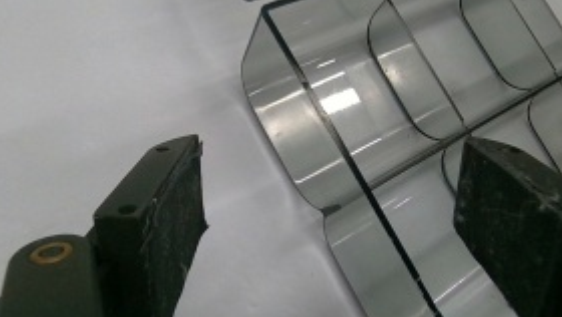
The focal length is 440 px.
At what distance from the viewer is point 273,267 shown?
0.467ft

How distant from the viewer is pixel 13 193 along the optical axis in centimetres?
12.7

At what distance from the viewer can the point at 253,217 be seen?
145 millimetres

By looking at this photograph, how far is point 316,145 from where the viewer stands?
4.92 inches

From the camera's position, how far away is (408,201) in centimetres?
16.4

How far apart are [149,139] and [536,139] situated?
0.167 m

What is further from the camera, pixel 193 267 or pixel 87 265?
pixel 193 267

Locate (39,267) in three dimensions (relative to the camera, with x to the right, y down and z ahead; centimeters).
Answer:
(-3.6, 1.6, 6.4)

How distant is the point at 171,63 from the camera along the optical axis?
15.3 centimetres

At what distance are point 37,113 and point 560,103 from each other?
0.221 meters

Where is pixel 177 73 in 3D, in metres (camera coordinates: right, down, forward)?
(-0.036, -0.030, 0.153)

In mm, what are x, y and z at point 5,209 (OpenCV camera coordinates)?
(-80, 15, 125)

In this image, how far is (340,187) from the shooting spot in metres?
0.123

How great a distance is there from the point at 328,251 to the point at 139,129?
0.076 m

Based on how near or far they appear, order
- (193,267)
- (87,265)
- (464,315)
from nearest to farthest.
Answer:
1. (87,265)
2. (193,267)
3. (464,315)

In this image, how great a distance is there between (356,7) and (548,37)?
4.96 inches

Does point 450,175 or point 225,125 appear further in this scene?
point 450,175

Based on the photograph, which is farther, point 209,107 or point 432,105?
point 432,105

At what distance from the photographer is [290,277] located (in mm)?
143

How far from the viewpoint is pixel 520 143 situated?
0.626ft

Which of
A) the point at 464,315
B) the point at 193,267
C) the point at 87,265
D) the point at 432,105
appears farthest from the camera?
the point at 432,105

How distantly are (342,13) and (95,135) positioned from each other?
0.308 feet

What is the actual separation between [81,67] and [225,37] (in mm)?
51
